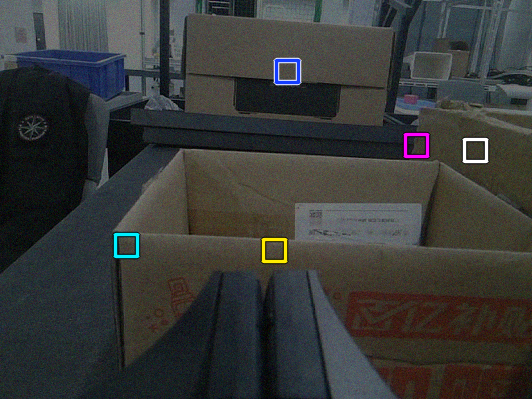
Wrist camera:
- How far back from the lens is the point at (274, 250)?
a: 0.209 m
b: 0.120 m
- a
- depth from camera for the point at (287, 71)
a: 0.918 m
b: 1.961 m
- a
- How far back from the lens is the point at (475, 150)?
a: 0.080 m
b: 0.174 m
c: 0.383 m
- c
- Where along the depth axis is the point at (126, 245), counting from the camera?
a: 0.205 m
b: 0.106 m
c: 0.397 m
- a
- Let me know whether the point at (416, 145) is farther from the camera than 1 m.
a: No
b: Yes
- a
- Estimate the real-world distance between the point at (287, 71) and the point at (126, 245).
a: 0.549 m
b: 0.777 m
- b
